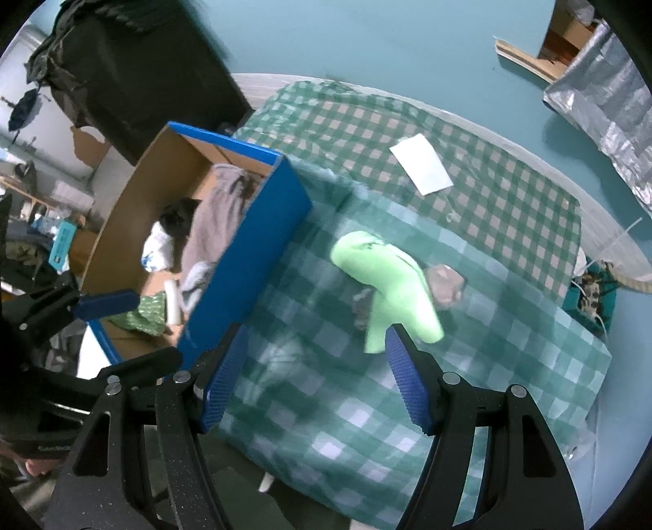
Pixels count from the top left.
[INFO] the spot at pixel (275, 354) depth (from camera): 28.5 centimetres
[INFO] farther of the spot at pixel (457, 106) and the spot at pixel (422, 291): the spot at pixel (457, 106)
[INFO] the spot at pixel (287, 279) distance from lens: 30.0 centimetres
